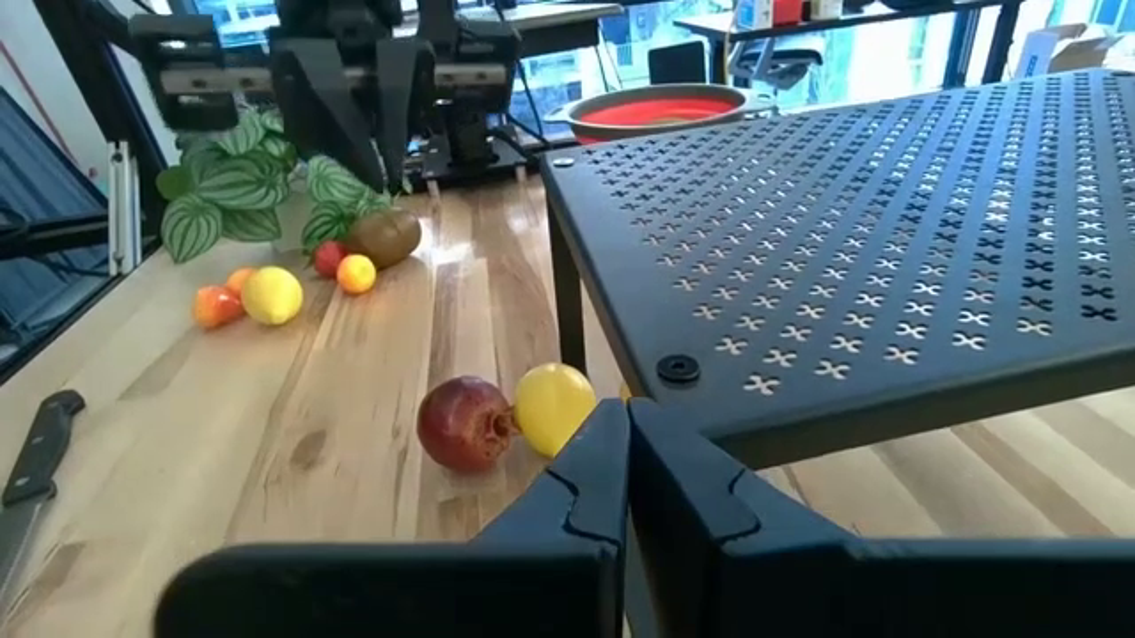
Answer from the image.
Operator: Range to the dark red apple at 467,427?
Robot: 279 mm
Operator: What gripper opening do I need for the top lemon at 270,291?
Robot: 45 mm
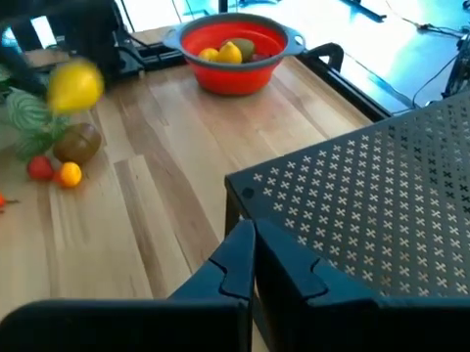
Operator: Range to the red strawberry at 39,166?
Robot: 427 mm
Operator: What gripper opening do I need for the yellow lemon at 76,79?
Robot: 49 mm
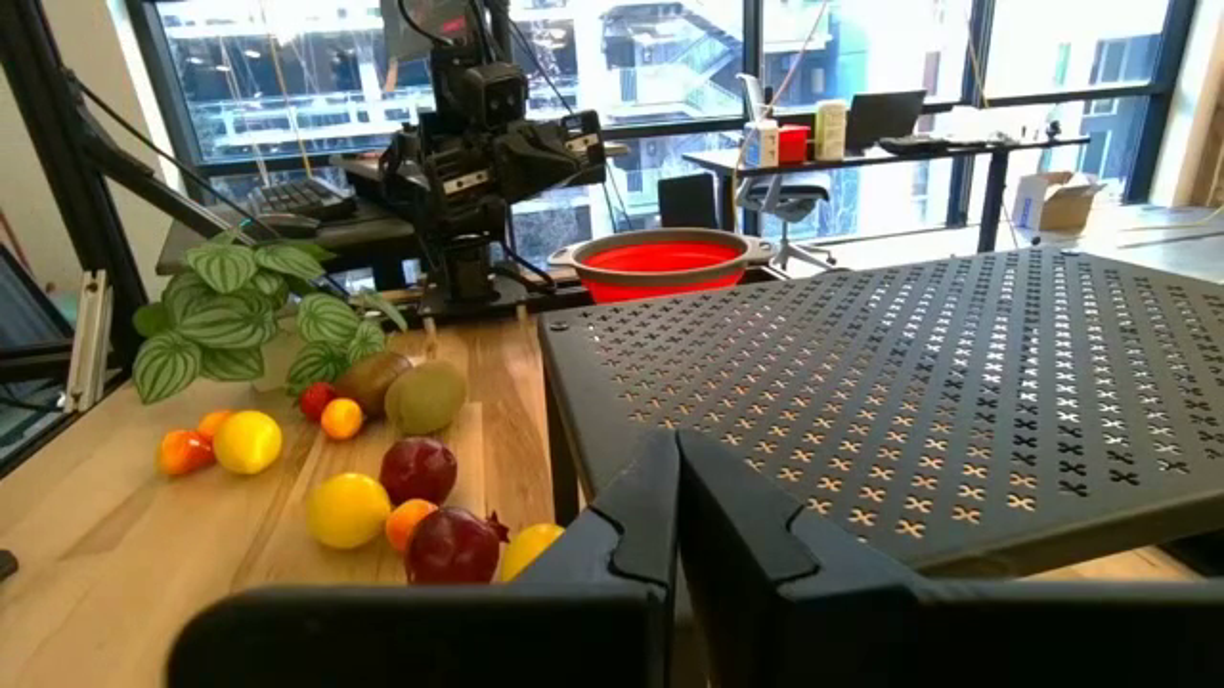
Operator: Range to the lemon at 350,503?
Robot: 365 mm
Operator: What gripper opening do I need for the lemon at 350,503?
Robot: 47 mm
